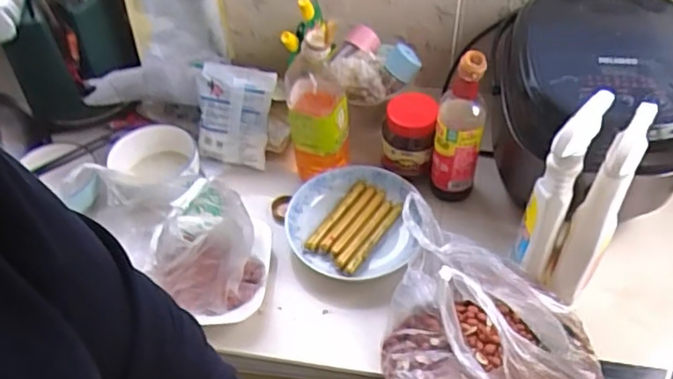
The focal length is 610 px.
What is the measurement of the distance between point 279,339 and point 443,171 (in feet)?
1.02

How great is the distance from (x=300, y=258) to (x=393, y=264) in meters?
0.12

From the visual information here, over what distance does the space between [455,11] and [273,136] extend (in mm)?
334

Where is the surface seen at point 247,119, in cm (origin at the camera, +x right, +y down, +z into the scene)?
(-13.1, -10.4, 90.3)

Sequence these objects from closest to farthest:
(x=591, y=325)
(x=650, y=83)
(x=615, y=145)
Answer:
1. (x=615, y=145)
2. (x=650, y=83)
3. (x=591, y=325)

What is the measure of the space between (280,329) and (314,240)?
0.13 metres

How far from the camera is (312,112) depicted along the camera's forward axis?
32.11 inches

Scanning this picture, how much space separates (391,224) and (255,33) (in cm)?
42.8

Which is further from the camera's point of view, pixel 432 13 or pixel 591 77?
pixel 432 13

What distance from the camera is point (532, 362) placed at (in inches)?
23.28

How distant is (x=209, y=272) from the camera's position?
695 mm

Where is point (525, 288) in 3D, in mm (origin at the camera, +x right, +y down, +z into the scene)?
(213, 112, 690)

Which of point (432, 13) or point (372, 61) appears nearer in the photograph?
point (372, 61)

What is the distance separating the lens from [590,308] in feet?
2.56

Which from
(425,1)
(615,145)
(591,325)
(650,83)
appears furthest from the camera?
(425,1)

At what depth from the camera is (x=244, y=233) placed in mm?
715

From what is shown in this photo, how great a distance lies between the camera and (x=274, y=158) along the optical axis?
37.44 inches

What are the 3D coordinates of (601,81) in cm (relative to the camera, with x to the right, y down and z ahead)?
(30.3, -12.4, 69.9)

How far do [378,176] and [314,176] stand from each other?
3.61 inches

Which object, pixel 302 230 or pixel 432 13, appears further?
pixel 432 13

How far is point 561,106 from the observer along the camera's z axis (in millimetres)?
710

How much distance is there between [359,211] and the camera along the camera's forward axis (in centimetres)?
85.1

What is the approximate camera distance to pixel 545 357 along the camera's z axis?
596mm
